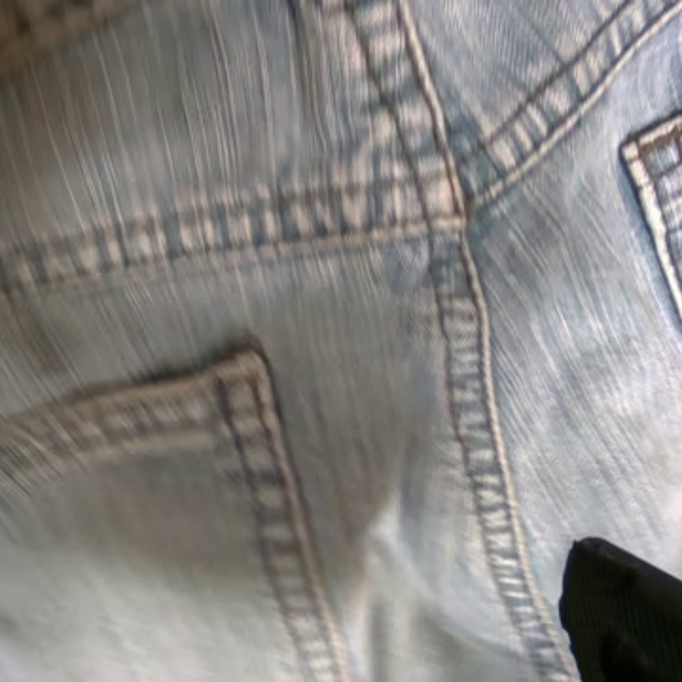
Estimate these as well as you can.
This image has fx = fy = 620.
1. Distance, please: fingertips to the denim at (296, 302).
About 0.056 m
